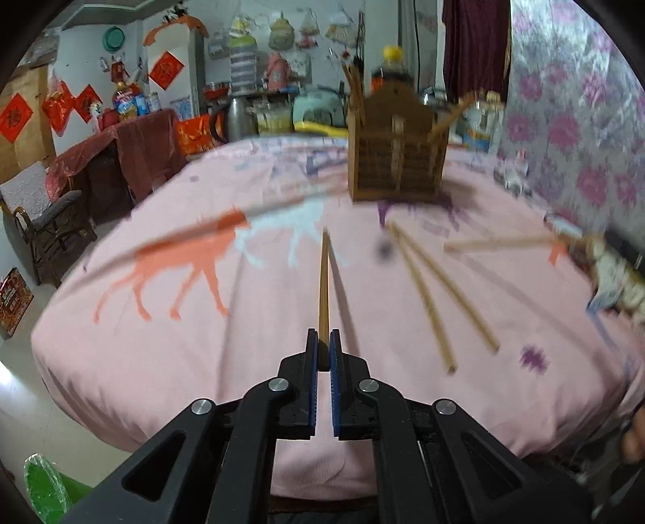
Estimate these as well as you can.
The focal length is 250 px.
[request] Does the pink deer-print tablecloth near 202,355 or the point at 205,131 sit farther from the camera?
[reply] the point at 205,131
[request] Can you estimate how far the pink deer-print tablecloth near 202,355 is from the point at 242,227?
[reply] about 0.189 metres
[request] Tell me the distance between the point at 508,173 and the point at 415,137.
[reply] about 0.476 metres
